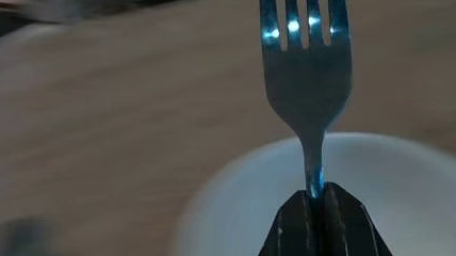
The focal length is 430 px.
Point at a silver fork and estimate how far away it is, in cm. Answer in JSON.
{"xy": [306, 78], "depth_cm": 11.9}
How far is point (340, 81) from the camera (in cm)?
11.7
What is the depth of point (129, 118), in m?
0.376
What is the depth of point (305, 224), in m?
0.085
